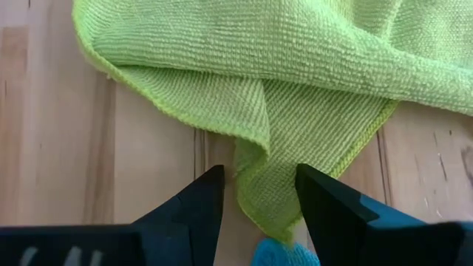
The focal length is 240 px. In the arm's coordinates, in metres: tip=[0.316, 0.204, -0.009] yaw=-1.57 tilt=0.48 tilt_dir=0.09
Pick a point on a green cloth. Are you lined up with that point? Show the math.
Green cloth: at (270, 177)
Where the gripper would land: (263, 174)
Error right in the image ~ 0.003 m
Error up in the image ~ -0.001 m
Image right, in the arm's axes = (cos(yaw), sin(yaw)) = (cos(-1.57), sin(-1.57)) = (0.001, -1.000)
Image up, in the arm's axes = (-sin(yaw), cos(yaw)) = (1.000, 0.001)
Move = error right * image right + error up * image up = 0.003 * (0.001, -1.000) + (-0.001) * (1.000, 0.001) = (-0.001, -0.003) m
Goal = tip + move = (0.316, 0.204) + (-0.001, -0.003) = (0.315, 0.201) m
Distance to move = sqrt((-0.001)**2 + (-0.003)**2) = 0.003 m
Lined up (within 0.02 m)? 0.003 < 0.02, so yes
